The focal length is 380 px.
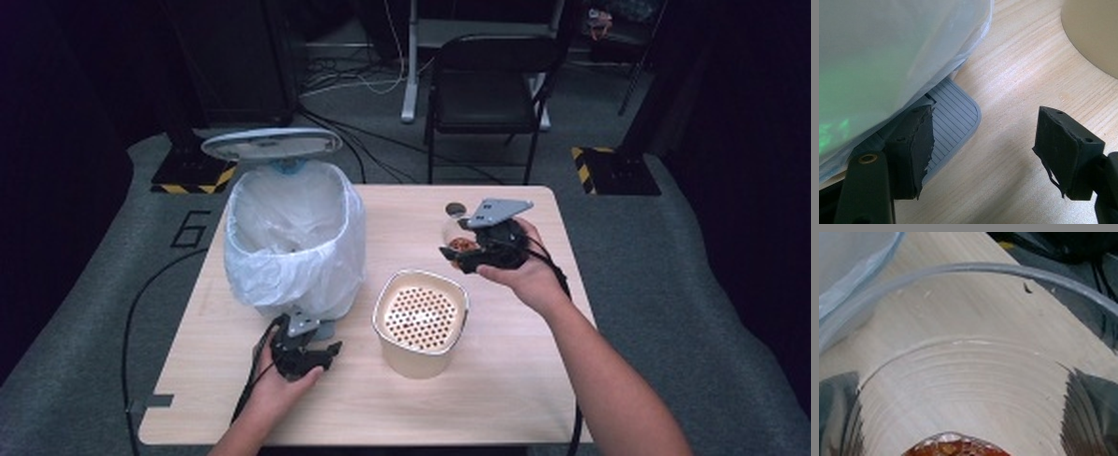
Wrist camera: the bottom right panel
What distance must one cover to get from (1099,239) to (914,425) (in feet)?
5.747

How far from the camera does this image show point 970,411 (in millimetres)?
156

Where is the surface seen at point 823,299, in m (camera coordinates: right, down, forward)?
(-0.099, -0.031, 0.252)

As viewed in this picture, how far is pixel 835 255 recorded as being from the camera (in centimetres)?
23.2

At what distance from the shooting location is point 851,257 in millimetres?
244

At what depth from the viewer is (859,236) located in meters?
0.237

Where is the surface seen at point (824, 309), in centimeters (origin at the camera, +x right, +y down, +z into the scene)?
(-9.9, -2.4, 25.6)

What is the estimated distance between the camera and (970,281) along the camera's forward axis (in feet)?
0.418

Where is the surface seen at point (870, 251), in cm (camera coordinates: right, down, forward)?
(-6.7, -6.2, 25.7)

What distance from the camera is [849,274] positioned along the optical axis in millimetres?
255

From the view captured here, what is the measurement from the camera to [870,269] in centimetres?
26.2

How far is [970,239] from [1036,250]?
4.281ft

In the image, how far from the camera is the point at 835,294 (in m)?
0.256

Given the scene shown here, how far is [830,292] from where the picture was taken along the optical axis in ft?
0.832
